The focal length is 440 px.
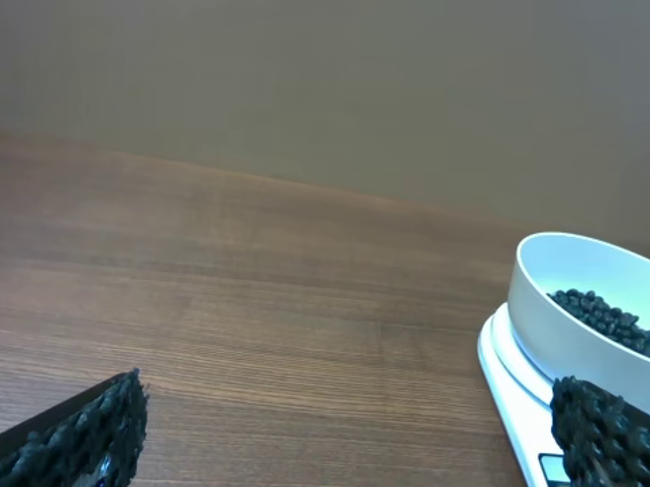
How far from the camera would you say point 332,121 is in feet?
1.887

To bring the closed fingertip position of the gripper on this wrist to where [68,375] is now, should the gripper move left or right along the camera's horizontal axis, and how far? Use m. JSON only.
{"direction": "left", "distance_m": 0.170}

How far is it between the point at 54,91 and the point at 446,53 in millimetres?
487

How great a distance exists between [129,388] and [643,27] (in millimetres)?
657

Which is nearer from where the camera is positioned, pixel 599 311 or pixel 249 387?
pixel 249 387

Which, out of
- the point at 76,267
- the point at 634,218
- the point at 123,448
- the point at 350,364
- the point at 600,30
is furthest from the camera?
the point at 634,218

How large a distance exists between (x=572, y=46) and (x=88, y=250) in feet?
1.906

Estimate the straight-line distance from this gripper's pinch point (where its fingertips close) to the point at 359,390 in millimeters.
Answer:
235

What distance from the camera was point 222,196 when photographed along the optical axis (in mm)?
541

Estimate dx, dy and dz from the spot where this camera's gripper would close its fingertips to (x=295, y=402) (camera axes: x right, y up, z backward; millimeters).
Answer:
(-26, -74, -205)

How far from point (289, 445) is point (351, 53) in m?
0.445

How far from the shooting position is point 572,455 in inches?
3.54

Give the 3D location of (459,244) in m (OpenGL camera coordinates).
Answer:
(0.170, -0.001, -0.543)

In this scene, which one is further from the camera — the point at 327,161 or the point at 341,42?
the point at 327,161

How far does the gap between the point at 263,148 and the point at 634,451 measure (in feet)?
1.868

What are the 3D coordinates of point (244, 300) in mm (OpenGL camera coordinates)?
(-68, -49, -383)

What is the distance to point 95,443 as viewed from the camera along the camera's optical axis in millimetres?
82

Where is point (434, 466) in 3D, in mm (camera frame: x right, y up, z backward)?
(70, -142, -273)

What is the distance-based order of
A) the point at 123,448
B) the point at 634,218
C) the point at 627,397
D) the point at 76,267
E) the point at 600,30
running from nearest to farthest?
1. the point at 123,448
2. the point at 627,397
3. the point at 76,267
4. the point at 600,30
5. the point at 634,218

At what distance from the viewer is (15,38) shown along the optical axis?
21.28 inches

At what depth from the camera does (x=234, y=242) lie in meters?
0.459

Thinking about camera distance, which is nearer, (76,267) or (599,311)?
(599,311)

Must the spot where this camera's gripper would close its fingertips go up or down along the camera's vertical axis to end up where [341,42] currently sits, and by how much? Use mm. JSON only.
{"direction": "up", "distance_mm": 276}

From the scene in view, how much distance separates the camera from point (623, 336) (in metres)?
0.334

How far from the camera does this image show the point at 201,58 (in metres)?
0.544

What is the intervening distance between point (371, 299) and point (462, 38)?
1.117 feet

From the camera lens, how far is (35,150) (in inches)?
22.02
